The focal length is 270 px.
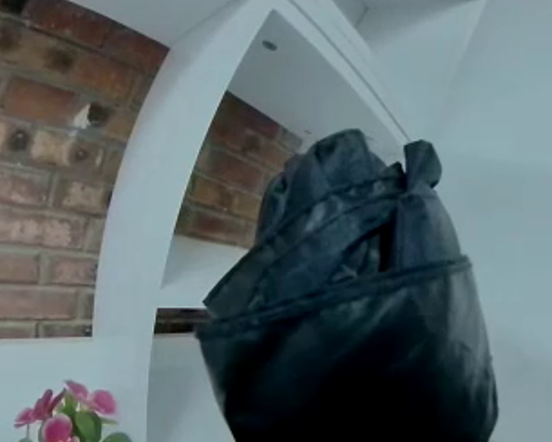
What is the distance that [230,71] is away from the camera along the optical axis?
8.45 inches

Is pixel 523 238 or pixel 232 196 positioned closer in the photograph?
pixel 523 238

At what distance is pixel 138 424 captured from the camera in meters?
0.23

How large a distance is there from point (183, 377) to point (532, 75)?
38.17 inches

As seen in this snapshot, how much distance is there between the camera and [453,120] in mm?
551

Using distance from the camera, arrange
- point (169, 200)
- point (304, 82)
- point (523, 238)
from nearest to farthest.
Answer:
point (169, 200) < point (304, 82) < point (523, 238)

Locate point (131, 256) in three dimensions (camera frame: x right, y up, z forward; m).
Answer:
(-0.112, -0.022, 0.217)

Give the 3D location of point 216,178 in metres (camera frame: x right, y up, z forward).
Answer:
(-0.117, 0.084, 0.583)

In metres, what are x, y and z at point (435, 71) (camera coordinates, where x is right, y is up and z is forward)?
(0.229, 0.257, 0.387)

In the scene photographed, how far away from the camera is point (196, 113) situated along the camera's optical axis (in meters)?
0.21

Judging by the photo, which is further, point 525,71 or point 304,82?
point 525,71

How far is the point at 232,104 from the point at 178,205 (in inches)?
15.70

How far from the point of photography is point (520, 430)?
25.6 centimetres

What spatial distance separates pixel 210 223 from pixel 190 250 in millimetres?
173

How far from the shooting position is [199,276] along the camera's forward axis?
12.27 inches

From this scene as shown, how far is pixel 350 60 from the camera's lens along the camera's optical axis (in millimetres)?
267

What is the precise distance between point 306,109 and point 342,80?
0.413ft

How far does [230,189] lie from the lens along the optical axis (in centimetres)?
60.6

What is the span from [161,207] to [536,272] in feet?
1.81

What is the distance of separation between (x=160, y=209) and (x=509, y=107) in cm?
66.5

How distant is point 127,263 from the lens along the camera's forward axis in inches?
8.54

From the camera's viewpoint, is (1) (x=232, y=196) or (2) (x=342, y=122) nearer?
(2) (x=342, y=122)

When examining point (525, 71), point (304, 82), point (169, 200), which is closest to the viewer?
point (169, 200)
